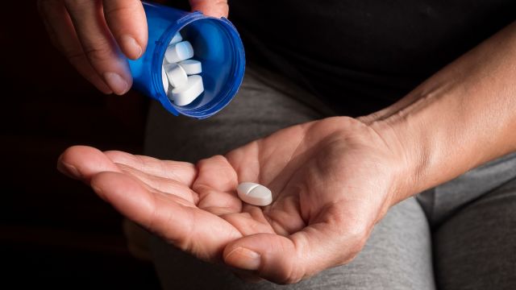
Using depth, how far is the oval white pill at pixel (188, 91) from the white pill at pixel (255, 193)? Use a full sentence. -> Taking depth into account, the oval white pill at pixel (188, 91) and the white pill at pixel (255, 193) are 63 millimetres apart.
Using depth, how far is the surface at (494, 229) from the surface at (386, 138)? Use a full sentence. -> Taking depth into account, the surface at (494, 229) and the surface at (386, 138) are 70 millimetres apart.
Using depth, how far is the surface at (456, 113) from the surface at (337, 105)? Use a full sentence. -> Taking depth into account, the surface at (456, 113) and the surface at (337, 105) are 82 millimetres apart.
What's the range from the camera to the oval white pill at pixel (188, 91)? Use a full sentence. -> The distance between the lens and the oval white pill at pixel (188, 91) is 431 millimetres.
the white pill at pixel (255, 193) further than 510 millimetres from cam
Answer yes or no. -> No.
